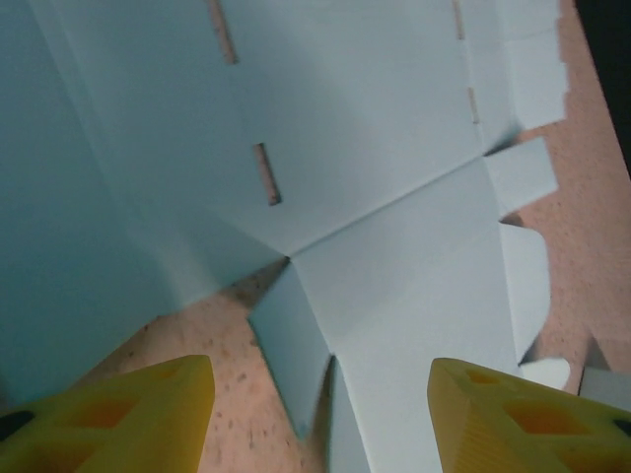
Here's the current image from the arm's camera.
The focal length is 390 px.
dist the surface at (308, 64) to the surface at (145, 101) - 6 centimeters
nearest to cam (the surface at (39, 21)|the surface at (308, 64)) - The surface at (39, 21)
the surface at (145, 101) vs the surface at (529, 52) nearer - The surface at (145, 101)
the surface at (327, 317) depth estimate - 14 centimeters
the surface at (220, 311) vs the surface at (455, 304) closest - The surface at (220, 311)
